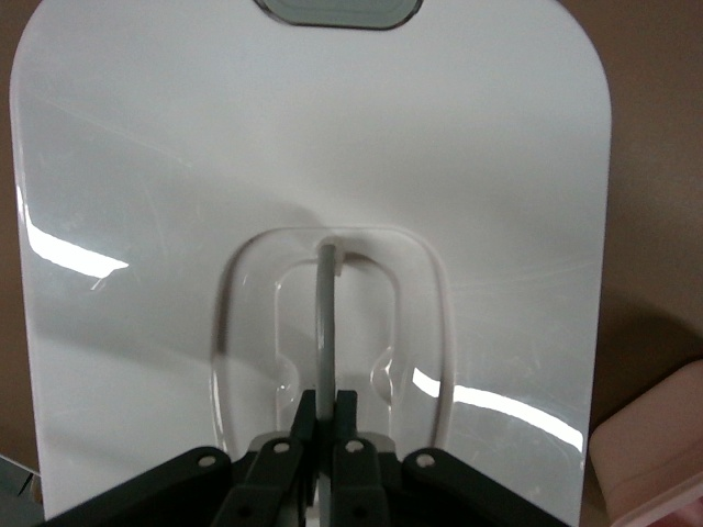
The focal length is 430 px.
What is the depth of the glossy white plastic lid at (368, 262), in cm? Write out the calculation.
Actual span ≈ 24.2 cm
Edges: (22, 262), (600, 262)
Span in pixels = 600 - 22 = 578 px
Depth = focal length · actual span / span in pixels = 430 · 24.2 / 578 = 18.0 cm
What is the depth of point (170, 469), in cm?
10.7
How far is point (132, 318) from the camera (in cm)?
17.8
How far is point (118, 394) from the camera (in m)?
0.18
